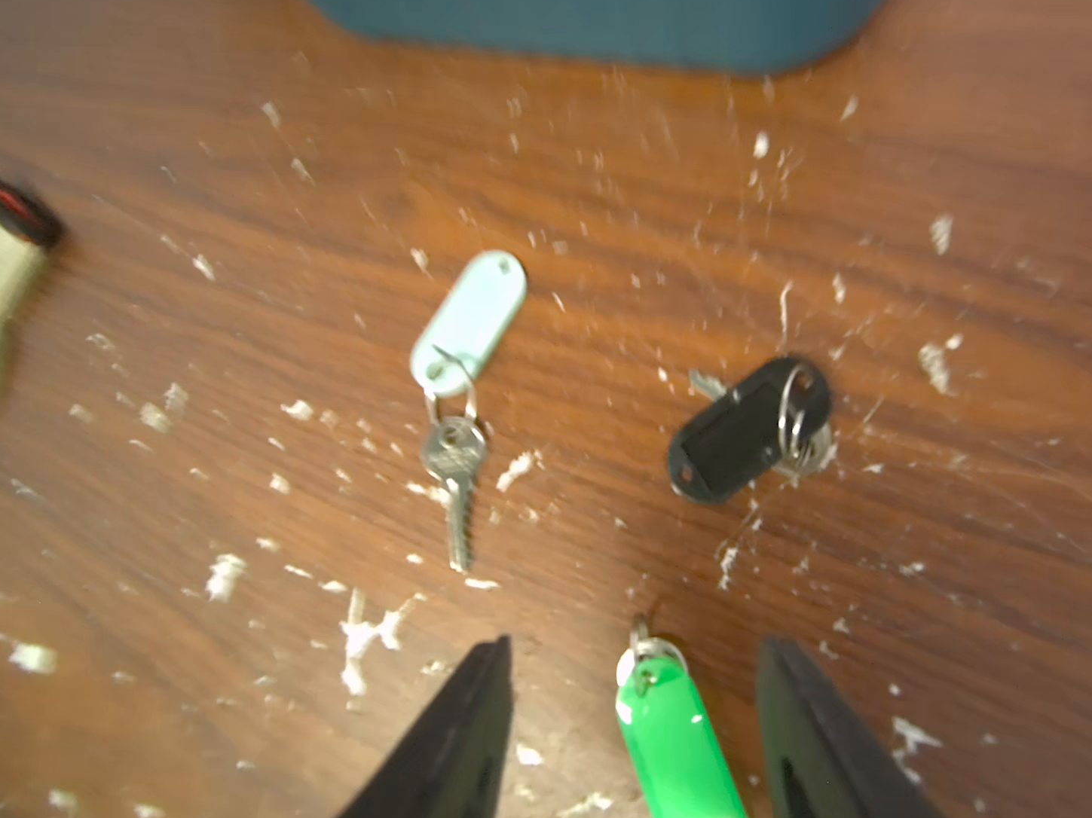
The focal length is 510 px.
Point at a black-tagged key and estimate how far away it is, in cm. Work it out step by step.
Pixel: (729, 442)
Edges: (673, 486), (824, 377)
Size in the image = √((824 − 673)² + (486 − 377)²) = 186 px
Actual size ≈ 5.0 cm
Distance = focal length × actual size ÷ size in the image = 510 × 5.0 ÷ 186 = 13.7 cm
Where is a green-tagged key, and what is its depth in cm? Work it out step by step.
Pixel: (678, 762)
Edges: (628, 750), (708, 720)
Size in the image = √((708 − 628)² + (750 − 720)²) = 85 px
Actual size ≈ 2.2 cm
Distance = focal length × actual size ÷ size in the image = 510 × 2.2 ÷ 85 = 13.2 cm
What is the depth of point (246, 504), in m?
0.180
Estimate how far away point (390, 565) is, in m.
0.160
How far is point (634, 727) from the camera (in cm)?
12.9
